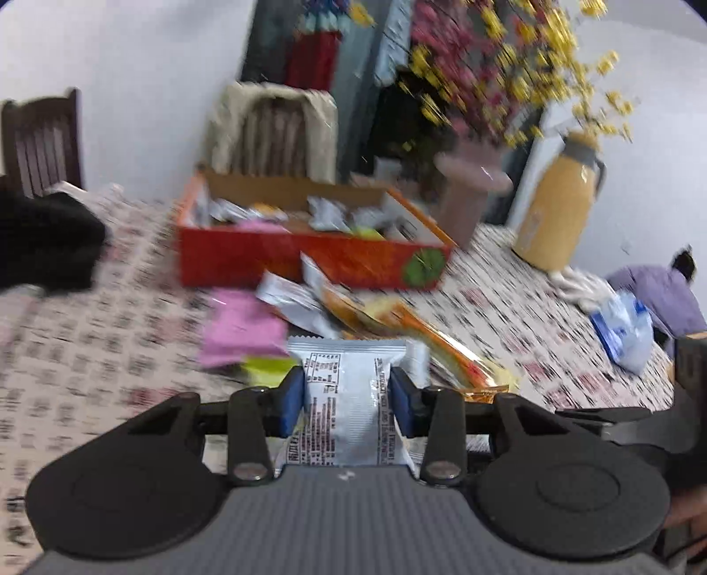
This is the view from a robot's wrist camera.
Compared with the tabletop seen at x=110, y=354, is the red box seen at x=247, y=253 closer to the camera?
[A] No
[B] Yes

A

what is distance of the silver snack packet seen at x=348, y=398 to the camera
[A] 0.083 meters
[B] 0.131 meters
[C] 0.052 meters
[D] 0.207 meters

B

Need to know the nearer one: the spot at pixel x=421, y=513 or the spot at pixel x=159, y=346.
[A] the spot at pixel x=159, y=346
[B] the spot at pixel x=421, y=513

B

What's the camera depth reading for the spot at pixel x=617, y=159?
[A] 1.803 meters
[B] 2.988 meters
[C] 1.088 meters
[D] 4.950 meters

A

Check whether the spot at pixel x=328, y=43 lies at a greater depth than the spot at pixel x=245, y=208.
[A] Yes
[B] No

A

How far from the camera would you say the spot at pixel x=335, y=215 is?
[A] 0.514 meters
[B] 0.905 meters

A

Report the depth value at the spot at pixel x=95, y=245.
[A] 0.151 meters
[B] 0.307 meters

B

